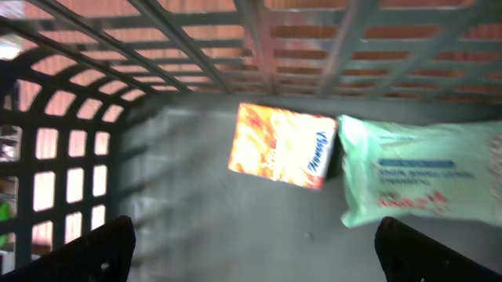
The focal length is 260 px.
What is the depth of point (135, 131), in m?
0.235
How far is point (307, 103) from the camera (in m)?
0.203
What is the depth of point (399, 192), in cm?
17.3
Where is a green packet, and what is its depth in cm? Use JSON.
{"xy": [422, 171], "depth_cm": 17.2}
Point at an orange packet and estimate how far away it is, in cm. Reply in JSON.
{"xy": [283, 138], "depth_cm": 18.9}
